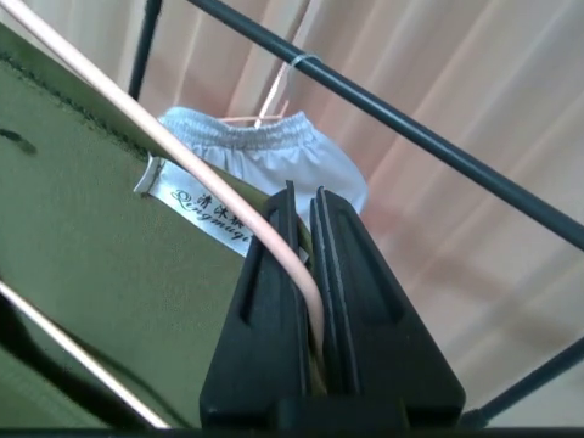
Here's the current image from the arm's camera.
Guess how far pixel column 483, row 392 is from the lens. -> 89.9 centimeters
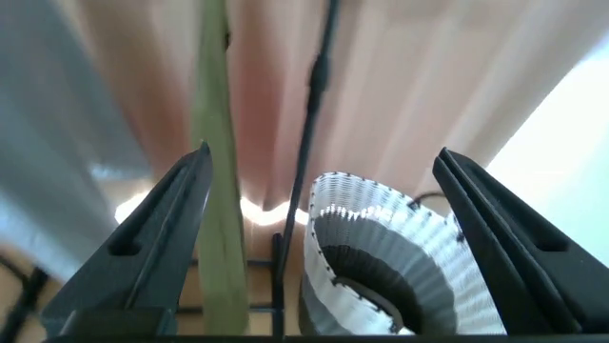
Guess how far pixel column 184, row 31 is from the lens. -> 66.3 centimeters
